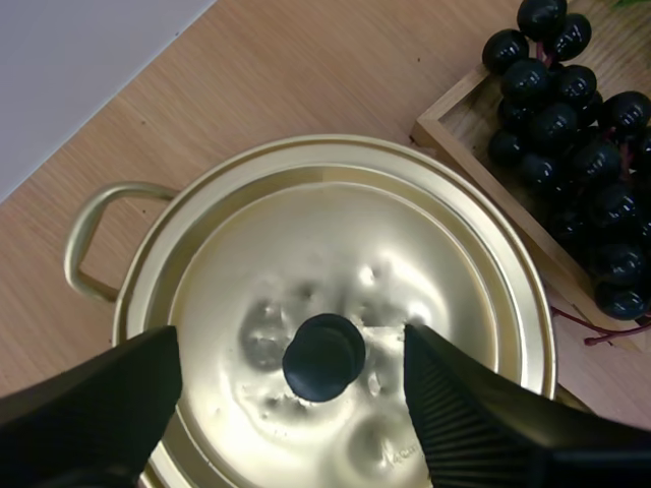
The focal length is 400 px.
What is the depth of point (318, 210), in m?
0.161
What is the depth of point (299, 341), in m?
0.127
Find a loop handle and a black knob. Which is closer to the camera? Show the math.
Loop handle: pixel (86, 239), depth ≈ 14.9 cm
Black knob: pixel (323, 356), depth ≈ 12.5 cm
Comparison: 12.5 < 14.9
Closer: black knob
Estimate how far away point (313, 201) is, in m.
0.162
